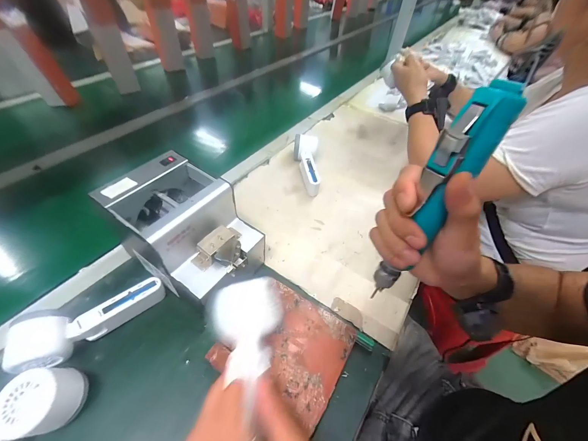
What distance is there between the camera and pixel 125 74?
0.755m

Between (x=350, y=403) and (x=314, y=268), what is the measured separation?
0.188 m

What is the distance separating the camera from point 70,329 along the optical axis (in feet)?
1.006

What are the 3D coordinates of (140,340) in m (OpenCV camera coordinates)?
(-0.205, 0.160, 0.339)

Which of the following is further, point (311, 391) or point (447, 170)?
point (311, 391)

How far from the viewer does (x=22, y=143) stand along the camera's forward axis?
69.6cm

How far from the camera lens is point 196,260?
331mm

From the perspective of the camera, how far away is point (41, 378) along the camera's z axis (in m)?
0.259

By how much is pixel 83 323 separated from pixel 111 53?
0.766m

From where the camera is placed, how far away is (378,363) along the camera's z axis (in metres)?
0.343

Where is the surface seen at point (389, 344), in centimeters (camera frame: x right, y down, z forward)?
(13.3, 17.3, 35.6)

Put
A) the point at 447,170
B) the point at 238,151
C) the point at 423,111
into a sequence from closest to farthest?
the point at 447,170
the point at 423,111
the point at 238,151

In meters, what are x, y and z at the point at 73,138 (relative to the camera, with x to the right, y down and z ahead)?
(-0.659, -0.246, 0.761)

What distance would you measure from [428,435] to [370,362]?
141 mm

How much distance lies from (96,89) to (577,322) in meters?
1.484

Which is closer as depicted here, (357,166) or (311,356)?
(311,356)

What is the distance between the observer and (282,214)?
1.641 ft

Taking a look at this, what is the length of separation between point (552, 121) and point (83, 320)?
27.19 inches

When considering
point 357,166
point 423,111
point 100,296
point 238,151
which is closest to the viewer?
point 100,296

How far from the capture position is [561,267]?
48.7cm

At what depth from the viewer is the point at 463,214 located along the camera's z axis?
7.51 inches

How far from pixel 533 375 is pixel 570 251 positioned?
75.5cm

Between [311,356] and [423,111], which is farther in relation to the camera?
[423,111]
